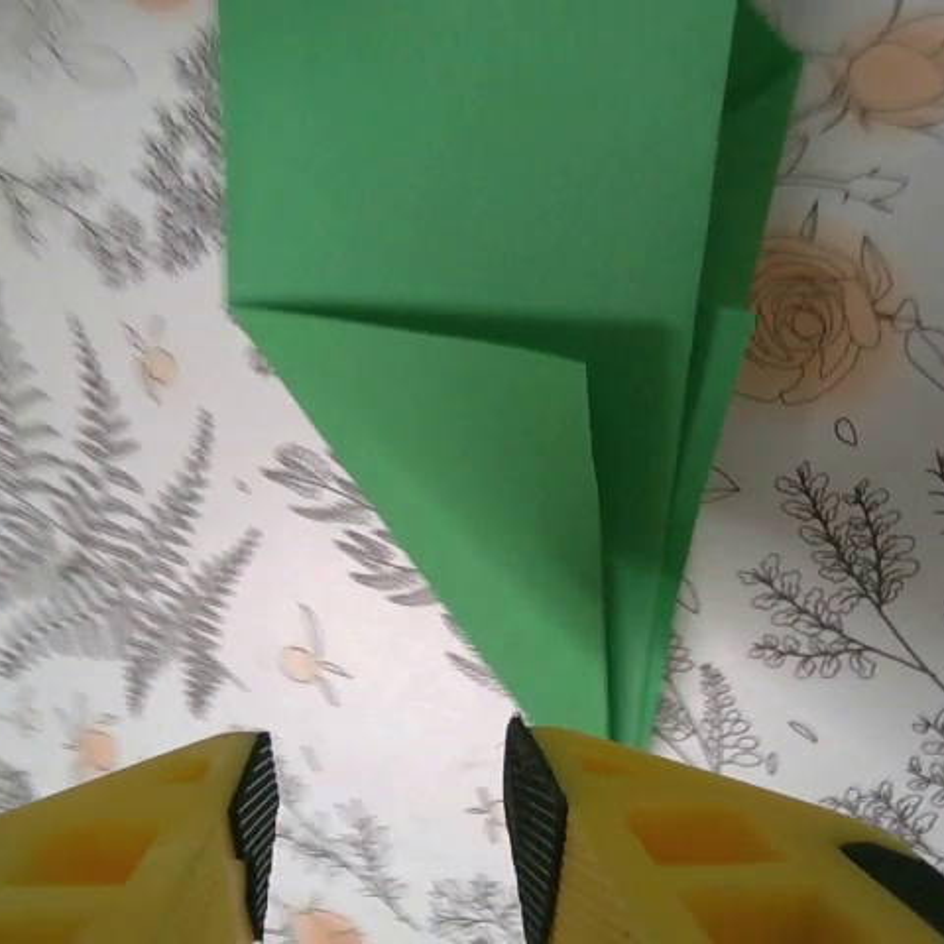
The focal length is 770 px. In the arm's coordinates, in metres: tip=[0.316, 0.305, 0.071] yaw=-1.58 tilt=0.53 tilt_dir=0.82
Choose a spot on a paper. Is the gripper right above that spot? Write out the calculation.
Paper: pixel (478, 256)
Where the gripper would land: (507, 634)
Gap right in the image: about -0.005 m
Gap up in the image: about 0.069 m
Image right, in the arm's axes = (cos(yaw), sin(yaw)) = (cos(-1.58), sin(-1.58)) = (-0.009, -1.000)
Image up, in the arm's axes = (-sin(yaw), cos(yaw)) = (1.000, -0.009)
Move = gap right * image right + gap up * image up = -0.005 * (-0.009, -1.000) + 0.069 * (1.000, -0.009) = (0.069, 0.004) m
New position = tip + move = (0.316, 0.305) + (0.069, 0.004) = (0.385, 0.309) m
Length of the move = sqrt(0.069^2 + 0.004^2) = 0.069 m
Lined up (within 0.02 m)? 0.069 >= 0.02, so no
